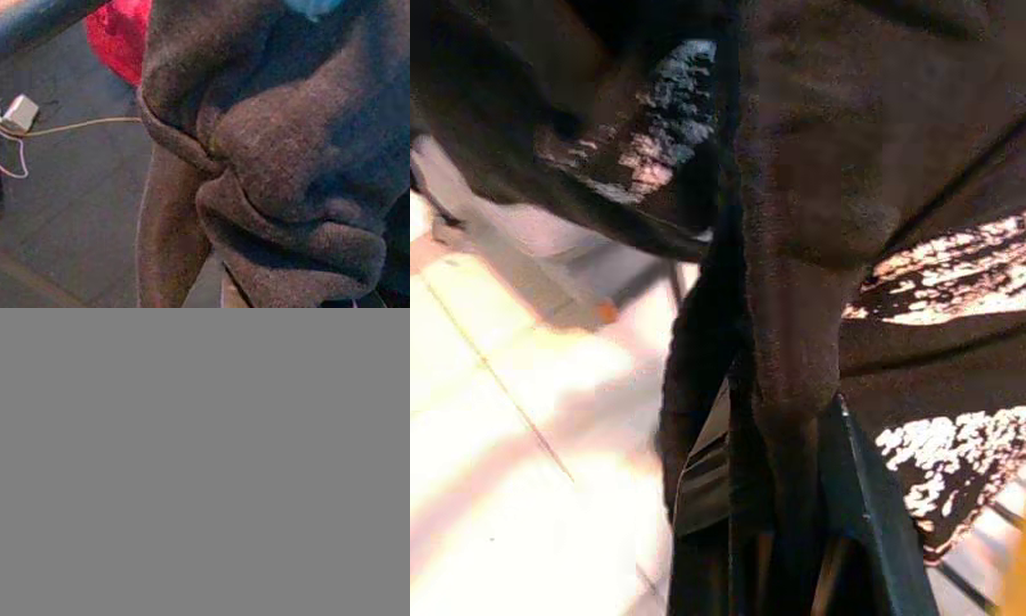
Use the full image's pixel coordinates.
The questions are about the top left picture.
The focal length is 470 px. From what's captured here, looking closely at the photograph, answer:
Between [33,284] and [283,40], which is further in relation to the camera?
[33,284]

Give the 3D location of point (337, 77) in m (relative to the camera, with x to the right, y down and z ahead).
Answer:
(0.020, -0.011, 0.066)

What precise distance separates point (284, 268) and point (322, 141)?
0.065ft

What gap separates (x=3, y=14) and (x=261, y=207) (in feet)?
0.399

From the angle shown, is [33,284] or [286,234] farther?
[33,284]

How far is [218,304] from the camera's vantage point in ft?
0.247

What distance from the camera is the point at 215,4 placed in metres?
0.071

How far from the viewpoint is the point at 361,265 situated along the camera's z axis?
0.225 ft

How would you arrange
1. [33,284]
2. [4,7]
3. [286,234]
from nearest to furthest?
[286,234]
[4,7]
[33,284]

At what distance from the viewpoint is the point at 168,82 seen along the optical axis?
3.12 inches

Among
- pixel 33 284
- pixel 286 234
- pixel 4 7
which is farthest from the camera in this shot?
pixel 33 284

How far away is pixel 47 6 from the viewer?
0.151 meters

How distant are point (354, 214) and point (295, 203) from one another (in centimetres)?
1.1

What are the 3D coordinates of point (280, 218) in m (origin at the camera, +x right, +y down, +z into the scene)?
(0.011, 0.009, 0.067)

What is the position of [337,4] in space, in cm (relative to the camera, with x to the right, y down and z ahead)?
(1.9, -2.2, 6.6)

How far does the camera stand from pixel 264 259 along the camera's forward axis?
70 mm

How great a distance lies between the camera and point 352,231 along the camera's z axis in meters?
0.068

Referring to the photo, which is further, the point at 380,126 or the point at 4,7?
the point at 4,7

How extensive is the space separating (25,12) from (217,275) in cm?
11.3

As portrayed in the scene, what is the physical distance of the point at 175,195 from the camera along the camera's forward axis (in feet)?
0.322

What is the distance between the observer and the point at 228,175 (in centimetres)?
7.1

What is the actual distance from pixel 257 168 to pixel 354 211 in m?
0.017
